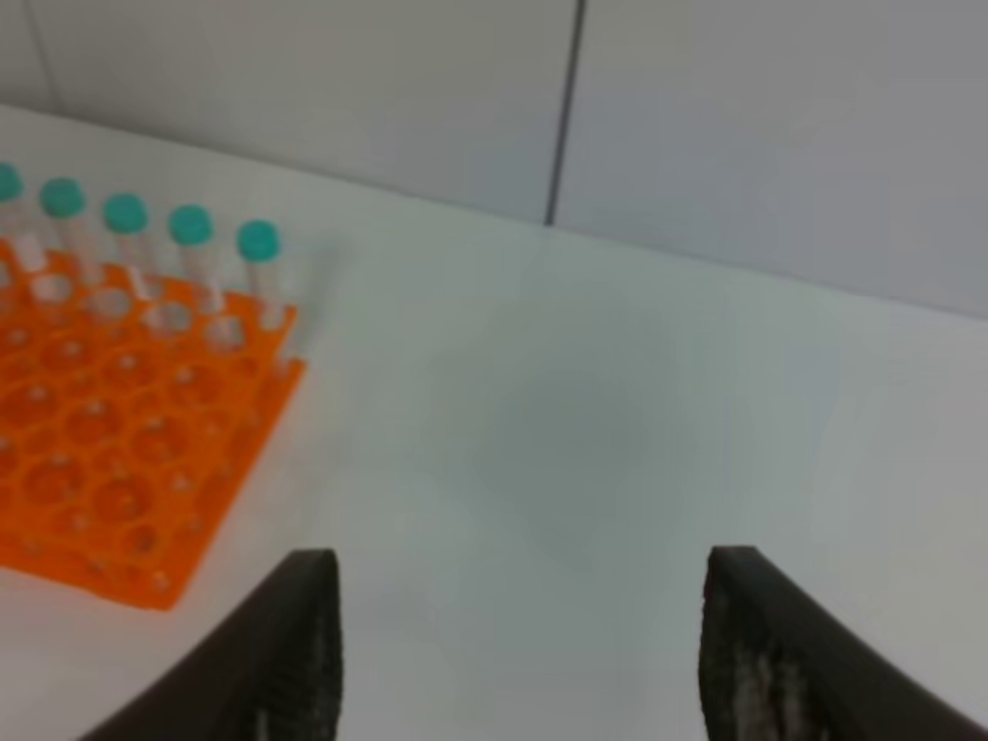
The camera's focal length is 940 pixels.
Input: The gripper must shift which way to line up with the test tube rack located at (135, 425), left or right?
Output: left
Input: How much farther forward along the tool axis is the test tube rack located at (135, 425) than the fingertips (cm)? Roughly is fine.
Output: 31 centimetres
